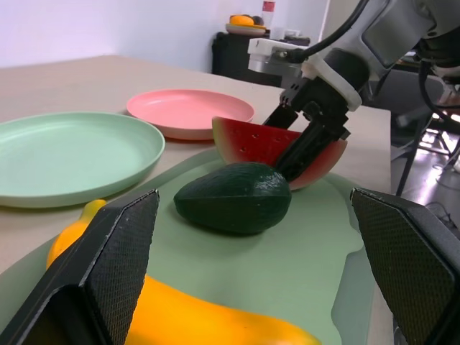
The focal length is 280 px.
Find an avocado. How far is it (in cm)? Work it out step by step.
Pixel: (243, 198)
Endpoints: (174, 198), (290, 198)
Size in pixels = 290 - 174 = 116 px
Physical size ≈ 8.9 cm
Distance = focal length · physical size / size in pixels = 280 · 8.9 / 116 = 21.5 cm
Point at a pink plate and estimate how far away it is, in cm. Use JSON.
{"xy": [197, 107], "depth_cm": 49.5}
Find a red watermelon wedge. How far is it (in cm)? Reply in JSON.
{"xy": [241, 141], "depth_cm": 27.1}
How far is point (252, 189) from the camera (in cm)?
20.7
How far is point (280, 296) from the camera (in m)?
0.175
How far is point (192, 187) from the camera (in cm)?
21.7
